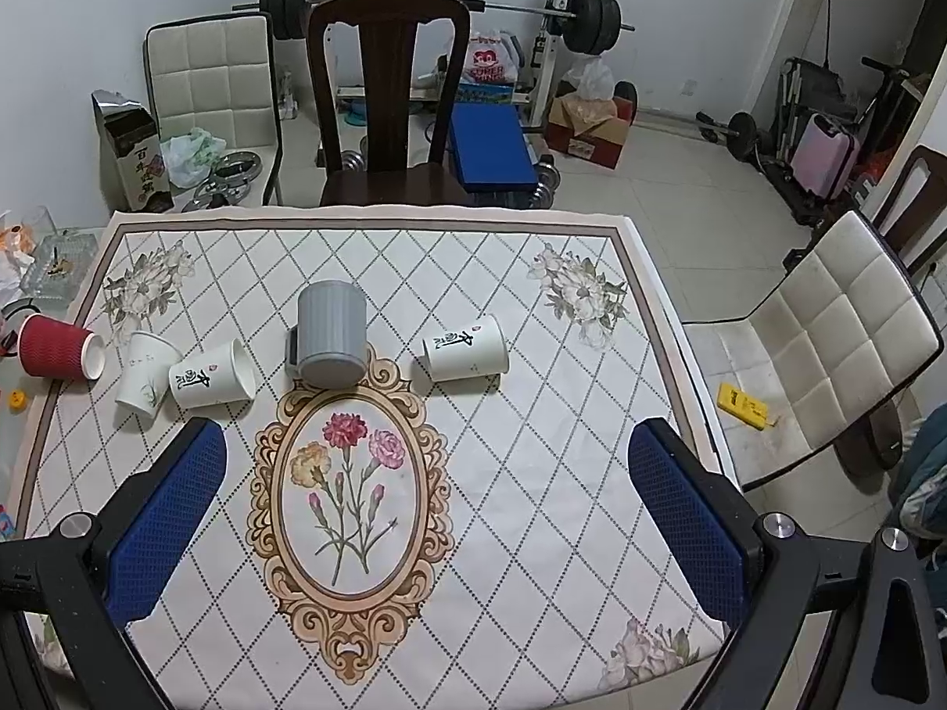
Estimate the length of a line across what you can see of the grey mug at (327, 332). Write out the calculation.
Physical span: about 12.2 cm
Opposite edges: (327, 280), (327, 389)
Span in the image = 389 - 280 = 109 px
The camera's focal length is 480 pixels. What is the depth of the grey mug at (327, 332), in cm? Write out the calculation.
Distance from the camera = focal length * physical span / span in the image = 480 * 12.2 / 109 = 53.7 cm
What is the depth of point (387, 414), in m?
0.532
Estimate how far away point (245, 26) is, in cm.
114.6
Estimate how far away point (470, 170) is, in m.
1.674
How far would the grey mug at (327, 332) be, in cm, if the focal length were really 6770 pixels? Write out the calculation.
Distance from the camera = focal length * physical span / span in the image = 6770 * 12.2 / 109 = 757.7 cm
